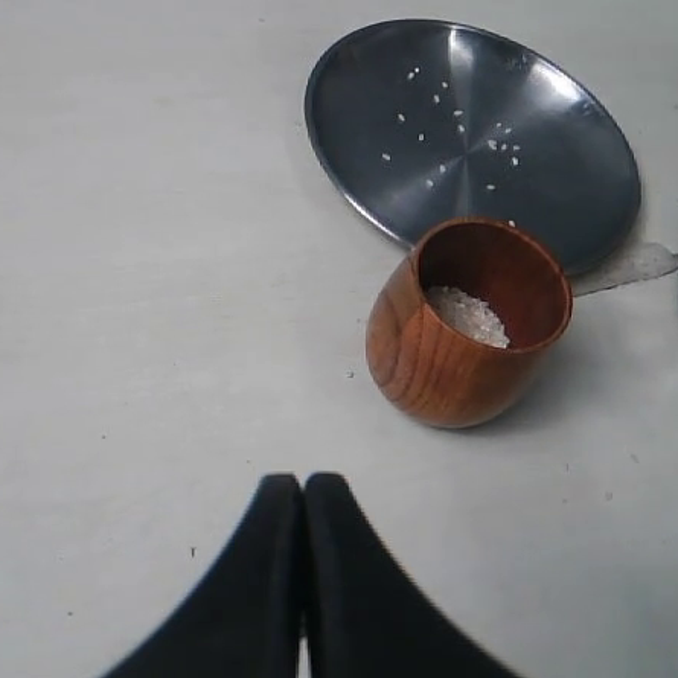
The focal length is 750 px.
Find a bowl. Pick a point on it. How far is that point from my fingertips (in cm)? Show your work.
Where the fingertips would meet: pixel (304, 532), depth ≈ 12.0 cm
Bowl: pixel (453, 381), depth ≈ 29.7 cm
Forward = object depth - fingertip depth = 29.7 - 12.0 = 17.7 cm
Right of the fingertips ≈ 6.2 cm
Down from the fingertips ≈ -1.2 cm
Distance = √(forward² + right² + down²) = √(17.7² + 6.2² + (-1.2)²) = 18.8 cm
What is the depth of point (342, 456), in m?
0.333
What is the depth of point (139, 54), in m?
0.445
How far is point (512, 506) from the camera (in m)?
0.337
